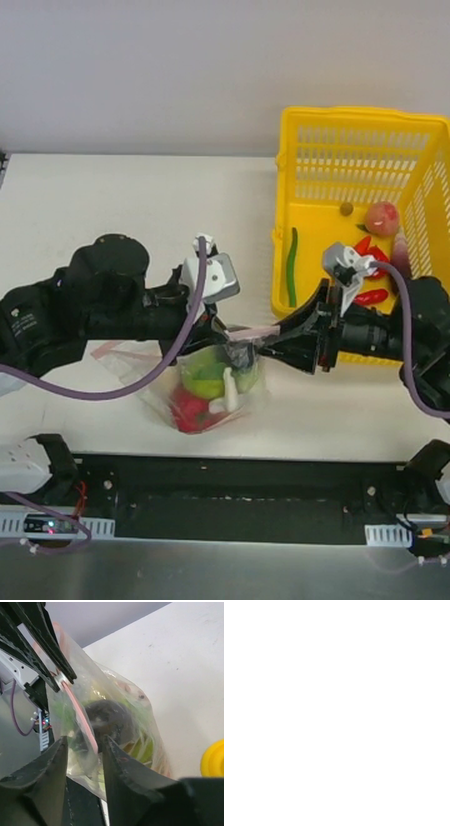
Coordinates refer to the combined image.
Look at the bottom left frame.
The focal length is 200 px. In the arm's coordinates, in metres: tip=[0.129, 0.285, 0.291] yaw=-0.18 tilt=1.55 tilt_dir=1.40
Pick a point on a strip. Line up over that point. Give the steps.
Strip: at (77, 707)
Where the gripper would land: (153, 816)
Gap right in the image ≈ 0.003 m
Gap up in the image ≈ 0.019 m
Image right, in the arm's axes = (cos(yaw), sin(yaw)) = (cos(-0.18), sin(-0.18)) = (0.984, -0.179)
Image up, in the arm's axes = (-sin(yaw), cos(yaw)) = (0.179, 0.984)
Move = gap right × image right + gap up × image up = 0.003 × (0.984, -0.179) + 0.019 × (0.179, 0.984) = (0.006, 0.018) m
New position = tip + move = (0.129, 0.285) + (0.006, 0.018) = (0.135, 0.303) m
Distance to move = √(0.006² + 0.018²) = 0.019 m
Lined up before the move (within 0.02 m)? 0.019 < 0.02, so yes
